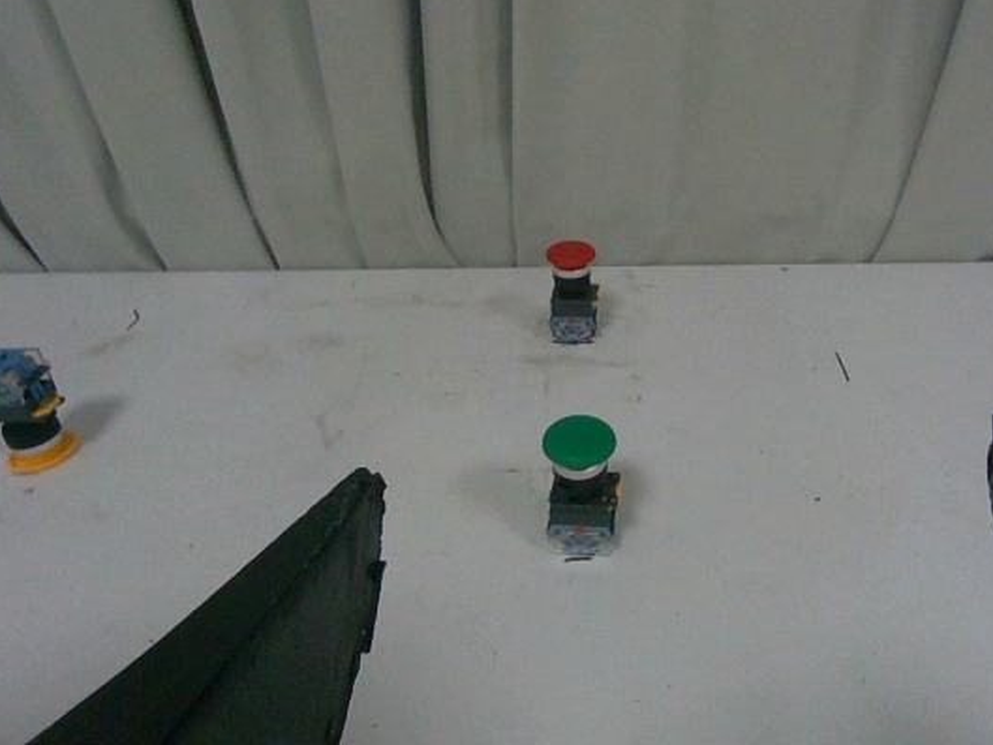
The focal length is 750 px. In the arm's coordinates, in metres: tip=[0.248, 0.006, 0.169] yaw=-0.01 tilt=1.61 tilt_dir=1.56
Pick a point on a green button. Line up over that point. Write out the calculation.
Green button: at (579, 485)
Spot straight below the gripper: below the image
Error right in the image: about -0.022 m
Error up in the image: about 0.220 m
Image right, in the arm's axes = (cos(yaw), sin(yaw)) = (cos(-0.01), sin(-0.01)) = (1.000, -0.010)
Image up, in the arm's axes = (-sin(yaw), cos(yaw)) = (0.010, 1.000)
Move = error right * image right + error up * image up = -0.022 * (1.000, -0.010) + 0.220 * (0.010, 1.000) = (-0.020, 0.220) m
Goal = tip + move = (0.248, 0.006) + (-0.020, 0.220) = (0.228, 0.226) m
Length of the move = sqrt((-0.020)^2 + 0.220^2) = 0.221 m
Lined up before the move (within 0.02 m)? 0.221 >= 0.02, so no
